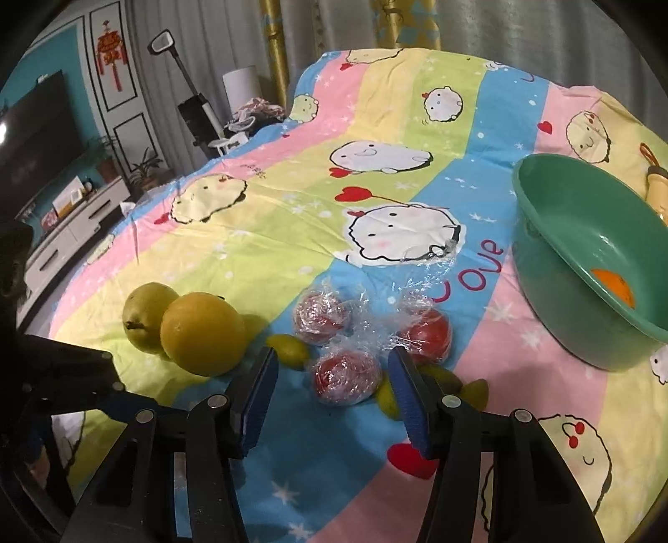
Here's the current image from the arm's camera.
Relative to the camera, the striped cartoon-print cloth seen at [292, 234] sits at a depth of 24.6 centimetres.
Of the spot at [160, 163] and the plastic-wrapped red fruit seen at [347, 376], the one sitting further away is the spot at [160, 163].
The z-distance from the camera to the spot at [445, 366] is 13.6 centimetres.
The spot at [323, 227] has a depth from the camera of 24.8 centimetres.
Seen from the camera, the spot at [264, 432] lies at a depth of 12.2 centimetres.
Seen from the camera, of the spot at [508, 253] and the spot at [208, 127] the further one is the spot at [208, 127].
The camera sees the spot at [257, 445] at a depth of 11.6 centimetres.
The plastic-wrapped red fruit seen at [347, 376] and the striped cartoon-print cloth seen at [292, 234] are 16.6 centimetres apart.
